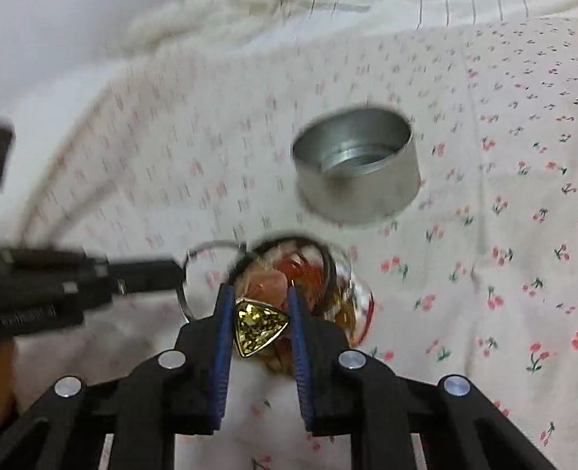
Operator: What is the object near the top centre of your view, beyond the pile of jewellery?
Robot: A round silver metal tin
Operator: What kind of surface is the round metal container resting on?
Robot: A white floral-patterned cloth
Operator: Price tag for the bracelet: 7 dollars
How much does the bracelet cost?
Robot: The bracelet costs 7 dollars.
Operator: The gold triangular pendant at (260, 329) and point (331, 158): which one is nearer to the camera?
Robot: The nearer one is the gold triangular pendant at (260, 329).
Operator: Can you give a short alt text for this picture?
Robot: A black robot gripper holds a shiny gold-coloured piece above a pile of jewellery on a floral cloth.
